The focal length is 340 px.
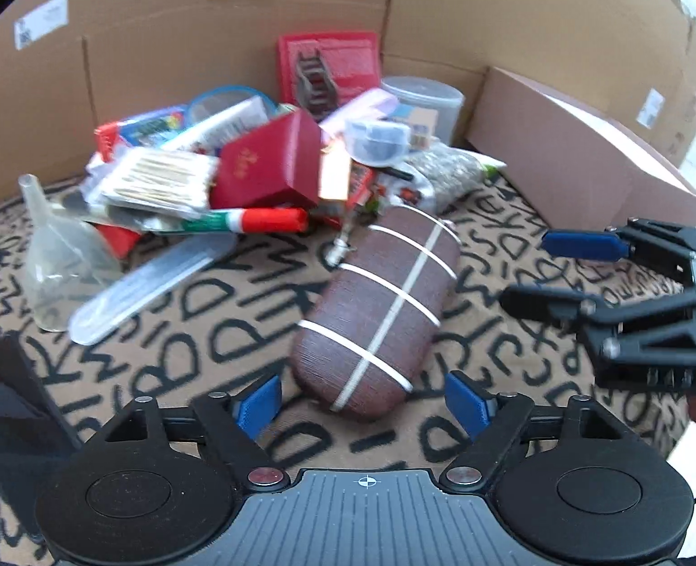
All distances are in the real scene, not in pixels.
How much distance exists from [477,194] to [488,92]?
6.43 inches

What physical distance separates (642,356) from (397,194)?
218mm

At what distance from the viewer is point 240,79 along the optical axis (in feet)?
1.006

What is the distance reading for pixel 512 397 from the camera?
9.9 centimetres

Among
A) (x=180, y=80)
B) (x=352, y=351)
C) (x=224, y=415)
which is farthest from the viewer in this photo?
(x=180, y=80)

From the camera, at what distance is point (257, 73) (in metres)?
0.307

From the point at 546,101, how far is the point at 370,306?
307 mm

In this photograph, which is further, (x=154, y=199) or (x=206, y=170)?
(x=206, y=170)

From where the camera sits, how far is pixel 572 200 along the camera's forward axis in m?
0.270

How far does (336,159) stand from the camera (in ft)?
0.801

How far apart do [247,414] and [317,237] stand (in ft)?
0.559

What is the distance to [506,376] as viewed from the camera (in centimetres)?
17.9

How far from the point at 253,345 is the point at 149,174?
0.140 meters

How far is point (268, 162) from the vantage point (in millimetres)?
210

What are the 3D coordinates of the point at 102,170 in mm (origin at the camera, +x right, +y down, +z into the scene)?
(-173, -80, 181)

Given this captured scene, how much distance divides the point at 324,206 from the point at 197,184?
0.092 meters

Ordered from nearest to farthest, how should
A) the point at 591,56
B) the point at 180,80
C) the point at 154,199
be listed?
1. the point at 154,199
2. the point at 180,80
3. the point at 591,56

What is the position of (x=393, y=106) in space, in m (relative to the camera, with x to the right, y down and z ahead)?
(0.038, -0.155, 0.267)

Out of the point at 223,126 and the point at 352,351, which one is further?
the point at 223,126

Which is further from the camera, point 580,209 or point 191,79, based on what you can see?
point 191,79

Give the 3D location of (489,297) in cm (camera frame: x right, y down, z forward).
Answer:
(10.0, 1.0, 22.4)

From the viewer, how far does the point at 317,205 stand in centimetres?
22.5

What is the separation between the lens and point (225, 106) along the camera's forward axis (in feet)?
1.025
